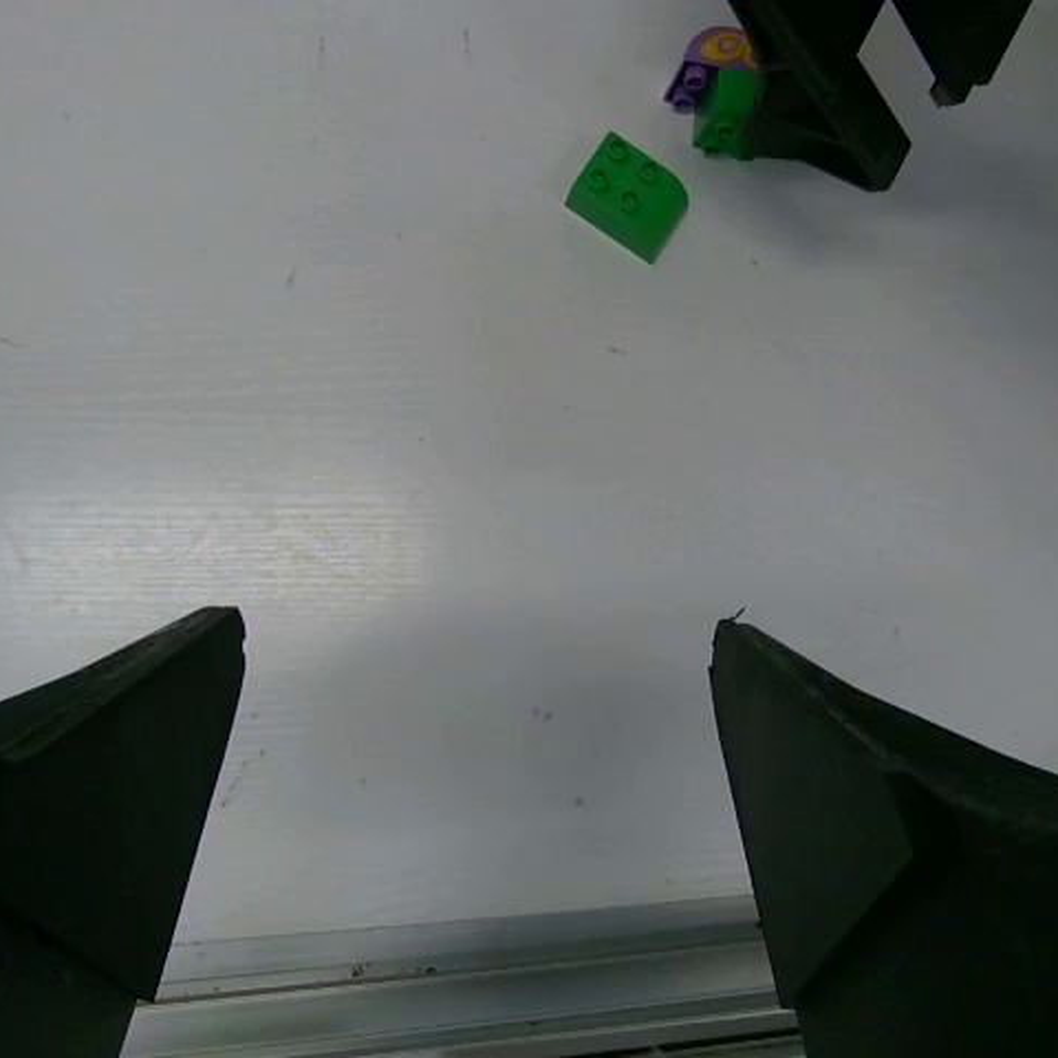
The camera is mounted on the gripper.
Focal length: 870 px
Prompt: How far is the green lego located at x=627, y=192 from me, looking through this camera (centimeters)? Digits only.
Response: 36.5

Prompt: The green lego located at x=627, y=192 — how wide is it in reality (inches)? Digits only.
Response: 1.8

